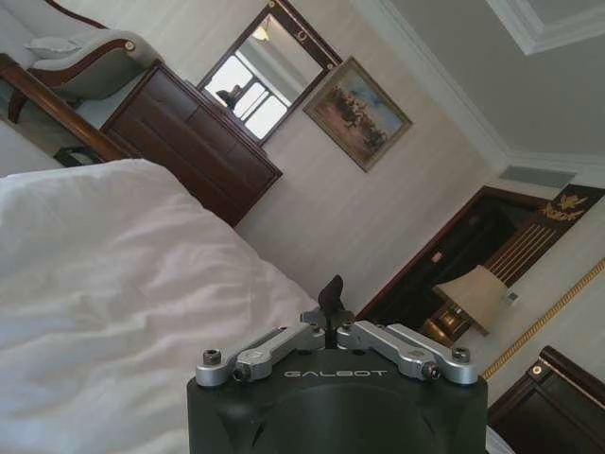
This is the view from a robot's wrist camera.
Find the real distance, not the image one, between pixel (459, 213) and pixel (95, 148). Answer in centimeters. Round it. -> 319 centimeters
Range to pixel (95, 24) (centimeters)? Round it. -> 275 centimeters
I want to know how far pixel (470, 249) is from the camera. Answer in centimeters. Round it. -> 355 centimeters
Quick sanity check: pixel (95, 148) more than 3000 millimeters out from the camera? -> no
